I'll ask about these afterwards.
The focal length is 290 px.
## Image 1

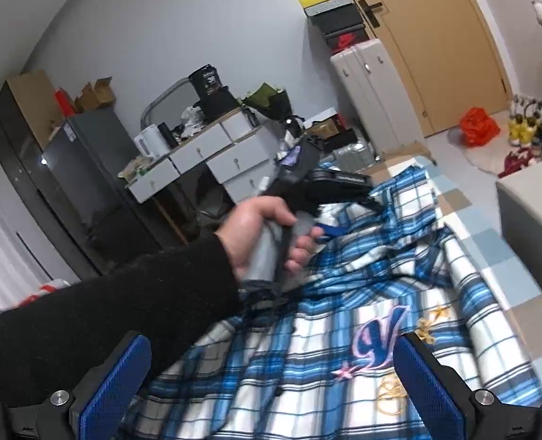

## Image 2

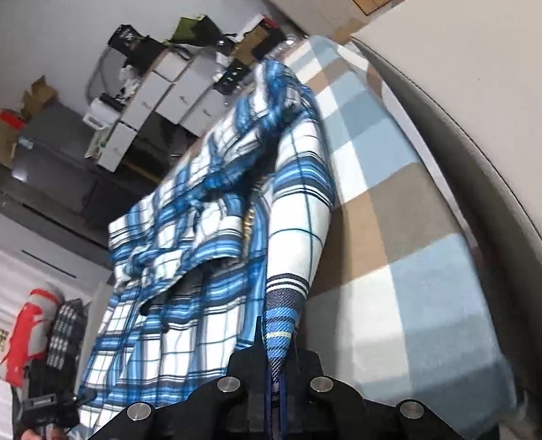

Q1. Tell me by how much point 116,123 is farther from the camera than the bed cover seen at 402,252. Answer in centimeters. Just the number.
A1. 125.6

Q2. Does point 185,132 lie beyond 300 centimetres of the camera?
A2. no

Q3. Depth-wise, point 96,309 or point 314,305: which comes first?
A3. point 314,305

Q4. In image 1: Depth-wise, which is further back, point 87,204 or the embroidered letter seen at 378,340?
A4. point 87,204

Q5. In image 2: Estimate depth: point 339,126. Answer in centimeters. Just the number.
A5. 23.0

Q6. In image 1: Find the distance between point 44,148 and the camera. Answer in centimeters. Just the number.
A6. 162.2

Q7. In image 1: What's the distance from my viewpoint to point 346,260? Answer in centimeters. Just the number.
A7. 34.6

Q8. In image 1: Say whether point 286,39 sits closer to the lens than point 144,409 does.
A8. no

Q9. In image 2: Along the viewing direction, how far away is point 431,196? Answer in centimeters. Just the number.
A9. 13.8

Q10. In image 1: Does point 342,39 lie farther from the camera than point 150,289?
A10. yes

